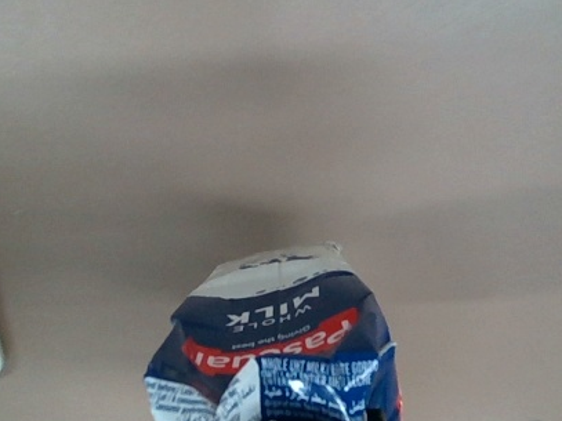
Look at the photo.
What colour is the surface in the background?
Pale greyish beige
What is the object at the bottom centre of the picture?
It is a package of Pascual whole milk.
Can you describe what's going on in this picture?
A mostly dark blue package with white printing and a red brand band lies upside down relative to the camera on a plain, pale surface. Soft shadows fall across the otherwise mostly empty background.
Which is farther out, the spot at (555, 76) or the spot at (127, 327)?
The spot at (127, 327).
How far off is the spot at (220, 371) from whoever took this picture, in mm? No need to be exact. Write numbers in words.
One hundred thirty-five millimetres.
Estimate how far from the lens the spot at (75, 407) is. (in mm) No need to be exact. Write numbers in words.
Five hundred twenty-seven millimetres.
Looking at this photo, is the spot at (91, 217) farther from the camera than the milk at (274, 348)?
Yes.
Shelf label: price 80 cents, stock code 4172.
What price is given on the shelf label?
80 cents
